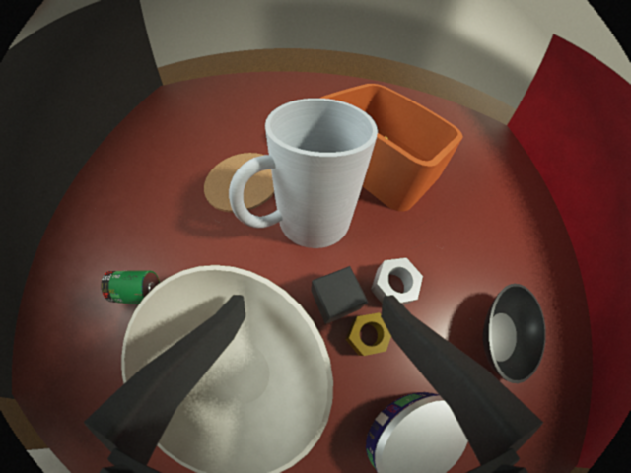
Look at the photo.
> Guess how far the nut at (380, 330) is from the lens. Reply in plain English.
Depth: 169 mm.
> what is distance of the mug at (311, 176) to the camera
Reply in plain English.
It's roughly 131 mm from the lens.
> Going by depth from the camera, is the point at (542, 167) the nearer one relative to the coaster at (223, 177)? Yes or no?
no
